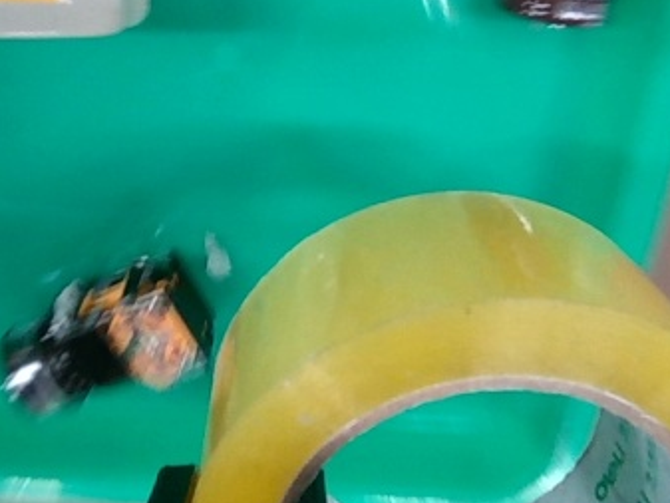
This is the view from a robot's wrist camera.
farther from viewpoint the spot at pixel [124, 195] vs the tape at [492, 420]	tape at [492, 420]
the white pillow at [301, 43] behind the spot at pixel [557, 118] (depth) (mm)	not visible
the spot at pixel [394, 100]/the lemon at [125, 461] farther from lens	lemon not found
the spot at pixel [655, 96] range from camera (mm)	214
